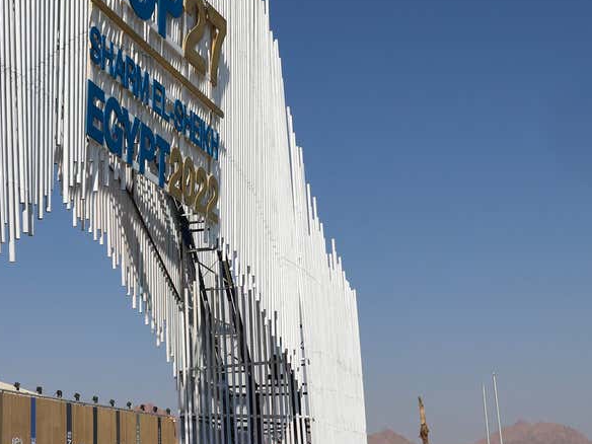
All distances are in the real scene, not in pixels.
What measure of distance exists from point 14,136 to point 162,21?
543cm

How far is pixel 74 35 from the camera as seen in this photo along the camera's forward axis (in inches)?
606

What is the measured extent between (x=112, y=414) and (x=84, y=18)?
32779mm

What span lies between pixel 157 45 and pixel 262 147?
15.4ft

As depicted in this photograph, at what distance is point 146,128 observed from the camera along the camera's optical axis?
57.0ft

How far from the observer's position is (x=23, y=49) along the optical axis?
13.9 meters

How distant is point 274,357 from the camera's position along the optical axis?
77.9 feet

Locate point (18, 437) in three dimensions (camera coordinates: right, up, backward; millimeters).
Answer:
(-8536, -6635, -38194)

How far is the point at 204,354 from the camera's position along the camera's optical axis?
73.2 ft

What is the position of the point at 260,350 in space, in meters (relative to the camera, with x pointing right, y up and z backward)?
(-0.68, -2.40, -23.63)

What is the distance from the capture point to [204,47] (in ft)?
65.8

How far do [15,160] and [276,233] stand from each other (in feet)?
30.9

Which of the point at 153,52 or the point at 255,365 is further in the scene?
the point at 255,365

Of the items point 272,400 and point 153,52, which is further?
point 272,400

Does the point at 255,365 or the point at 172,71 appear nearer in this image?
the point at 172,71

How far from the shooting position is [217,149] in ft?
66.4

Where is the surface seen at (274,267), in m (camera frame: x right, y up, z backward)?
(-0.39, -0.79, -22.13)

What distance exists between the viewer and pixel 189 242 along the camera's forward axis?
20.8m

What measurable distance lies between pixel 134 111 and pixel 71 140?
7.15ft

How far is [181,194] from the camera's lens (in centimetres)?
1860

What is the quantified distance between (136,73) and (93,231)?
2.54 m
